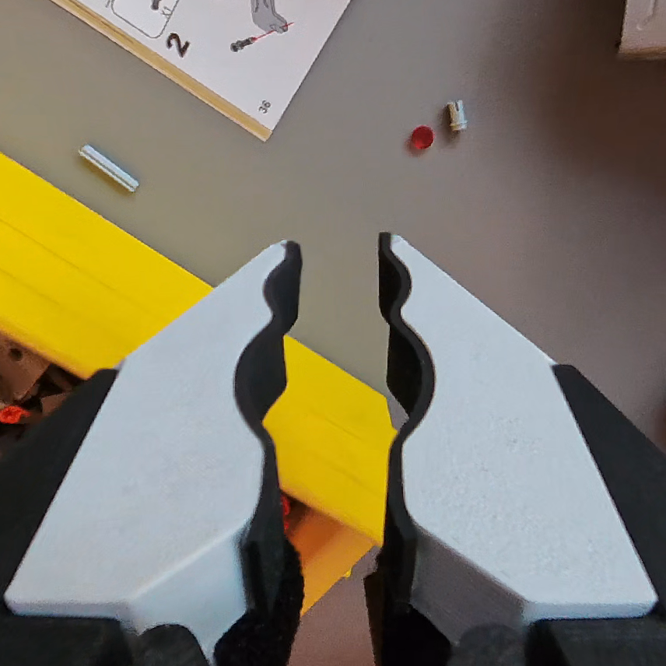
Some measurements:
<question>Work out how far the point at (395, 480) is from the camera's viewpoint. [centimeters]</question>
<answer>About 7.8 centimeters</answer>
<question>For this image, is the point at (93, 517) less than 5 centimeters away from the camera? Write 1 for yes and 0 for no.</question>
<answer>0</answer>
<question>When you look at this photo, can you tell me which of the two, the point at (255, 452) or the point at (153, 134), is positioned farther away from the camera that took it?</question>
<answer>The point at (153, 134)</answer>
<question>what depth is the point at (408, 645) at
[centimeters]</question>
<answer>About 29.3 centimeters</answer>
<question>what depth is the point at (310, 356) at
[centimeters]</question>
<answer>About 25.7 centimeters</answer>
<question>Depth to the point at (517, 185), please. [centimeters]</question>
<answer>About 23.0 centimeters</answer>
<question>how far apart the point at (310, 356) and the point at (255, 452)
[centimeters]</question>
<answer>About 17.5 centimeters</answer>
